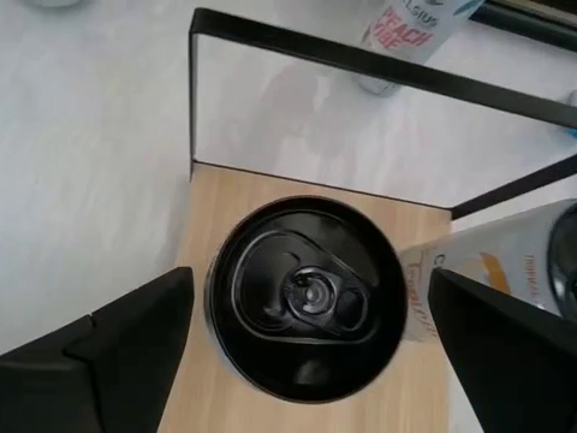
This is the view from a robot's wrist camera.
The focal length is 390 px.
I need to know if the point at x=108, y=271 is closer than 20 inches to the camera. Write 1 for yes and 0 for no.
1
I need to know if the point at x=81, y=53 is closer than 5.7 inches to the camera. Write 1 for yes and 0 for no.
0
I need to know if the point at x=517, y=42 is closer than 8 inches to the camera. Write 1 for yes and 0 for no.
0
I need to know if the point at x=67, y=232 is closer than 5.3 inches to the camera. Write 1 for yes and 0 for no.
0
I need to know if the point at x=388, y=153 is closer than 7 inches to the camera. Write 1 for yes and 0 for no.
0
